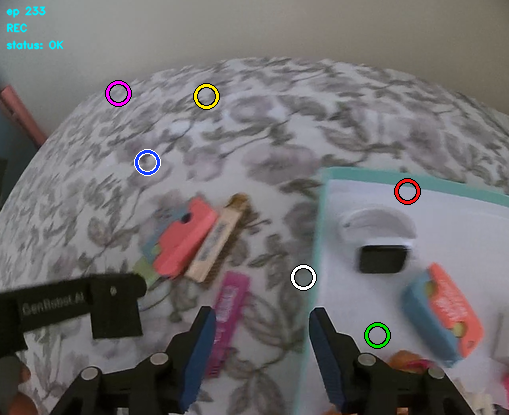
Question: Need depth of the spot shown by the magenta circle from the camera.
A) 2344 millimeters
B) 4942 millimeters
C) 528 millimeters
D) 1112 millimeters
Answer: C) 528 millimeters

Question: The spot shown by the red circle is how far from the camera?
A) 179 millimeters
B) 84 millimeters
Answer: A) 179 millimeters

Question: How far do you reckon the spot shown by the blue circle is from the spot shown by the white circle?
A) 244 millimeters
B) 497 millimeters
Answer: A) 244 millimeters

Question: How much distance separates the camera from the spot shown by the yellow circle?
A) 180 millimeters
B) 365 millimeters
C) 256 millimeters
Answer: B) 365 millimeters

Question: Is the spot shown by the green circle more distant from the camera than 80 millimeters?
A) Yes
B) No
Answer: A) Yes

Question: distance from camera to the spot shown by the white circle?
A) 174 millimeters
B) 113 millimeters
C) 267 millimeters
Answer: A) 174 millimeters

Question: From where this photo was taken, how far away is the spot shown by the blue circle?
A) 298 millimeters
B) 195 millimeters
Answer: A) 298 millimeters

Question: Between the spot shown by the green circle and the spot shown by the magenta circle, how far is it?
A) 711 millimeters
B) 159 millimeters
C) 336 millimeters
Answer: A) 711 millimeters

